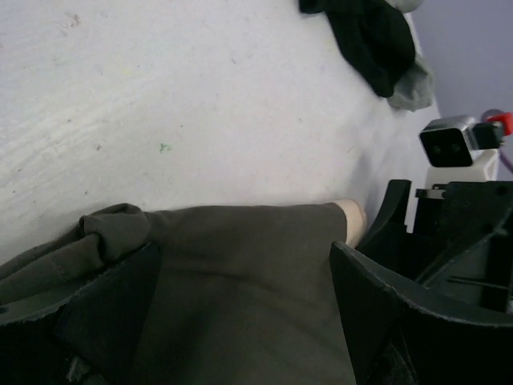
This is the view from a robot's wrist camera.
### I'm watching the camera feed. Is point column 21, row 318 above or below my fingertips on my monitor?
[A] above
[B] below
B

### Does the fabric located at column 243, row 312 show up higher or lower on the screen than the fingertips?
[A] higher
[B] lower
B

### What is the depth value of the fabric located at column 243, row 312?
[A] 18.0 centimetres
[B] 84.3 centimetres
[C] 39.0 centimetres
A

